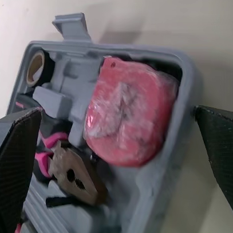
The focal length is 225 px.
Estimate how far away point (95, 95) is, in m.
0.133
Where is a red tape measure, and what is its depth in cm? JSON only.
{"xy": [130, 109], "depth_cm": 11.1}
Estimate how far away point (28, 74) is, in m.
0.229
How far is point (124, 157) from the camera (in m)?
0.107
